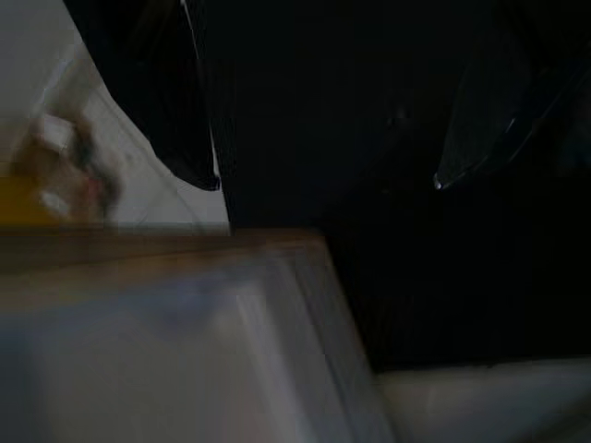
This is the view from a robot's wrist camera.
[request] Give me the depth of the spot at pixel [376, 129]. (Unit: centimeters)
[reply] It's roughly 59.9 centimeters from the lens.
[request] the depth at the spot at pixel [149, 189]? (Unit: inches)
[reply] The camera is 31.9 inches from the spot at pixel [149, 189].
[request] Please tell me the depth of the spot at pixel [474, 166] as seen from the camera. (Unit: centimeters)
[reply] Close to 9.0 centimeters.
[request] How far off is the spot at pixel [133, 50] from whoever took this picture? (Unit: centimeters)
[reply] I'd estimate 6.6 centimeters.
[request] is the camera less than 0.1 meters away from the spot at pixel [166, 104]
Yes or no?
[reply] yes
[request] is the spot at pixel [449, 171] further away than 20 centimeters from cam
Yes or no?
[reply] no
